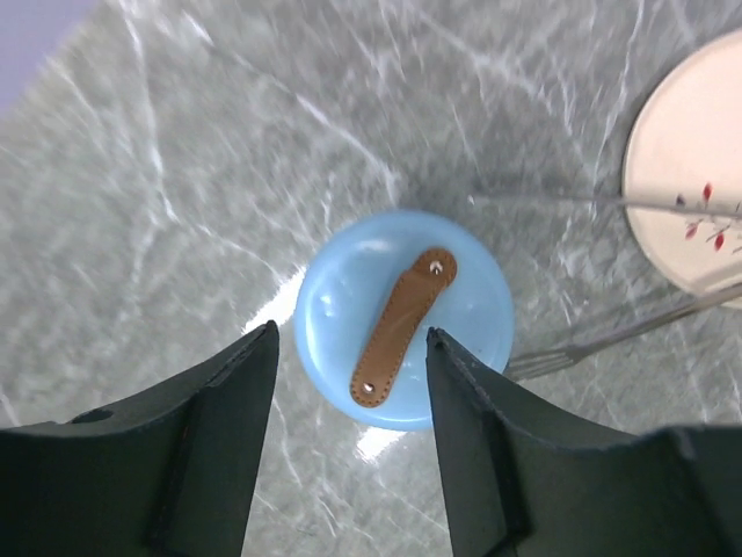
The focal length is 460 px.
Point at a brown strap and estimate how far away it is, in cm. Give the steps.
Location: (429, 277)
Edges: (356, 402), (443, 248)
Size in pixels = sqrt((443 - 356)^2 + (402 - 248)^2) = 177 px
Actual size ≈ 8.2 cm
Depth = focal length * actual size / size in pixels = 460 * 8.2 / 177 = 21.3 cm
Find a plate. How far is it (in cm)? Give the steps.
Location: (684, 153)
Edges: (682, 63), (682, 288)
Size in pixels = 288 - 63 = 225 px
Actual size ≈ 16.9 cm
Depth = focal length * actual size / size in pixels = 460 * 16.9 / 225 = 34.6 cm
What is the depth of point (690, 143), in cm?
34.3
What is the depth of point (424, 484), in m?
0.40
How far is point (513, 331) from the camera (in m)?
0.21
